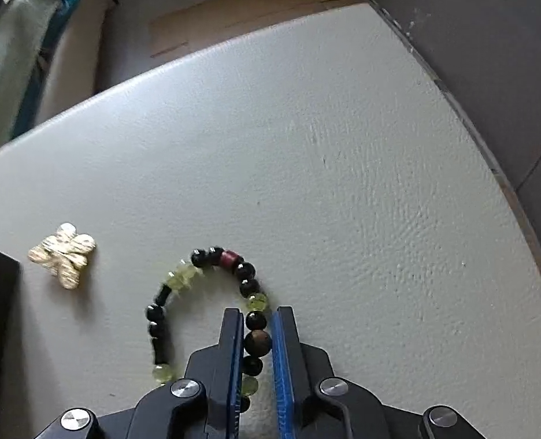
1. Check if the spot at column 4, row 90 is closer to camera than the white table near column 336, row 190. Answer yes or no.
No
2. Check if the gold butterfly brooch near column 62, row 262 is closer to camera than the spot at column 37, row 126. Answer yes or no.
Yes
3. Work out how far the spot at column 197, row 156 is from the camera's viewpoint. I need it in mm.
174 millimeters
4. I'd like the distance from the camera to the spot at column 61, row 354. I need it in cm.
14.4 centimeters
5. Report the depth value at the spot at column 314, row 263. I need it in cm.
13.9 centimeters
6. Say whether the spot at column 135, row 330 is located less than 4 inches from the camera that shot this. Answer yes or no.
No
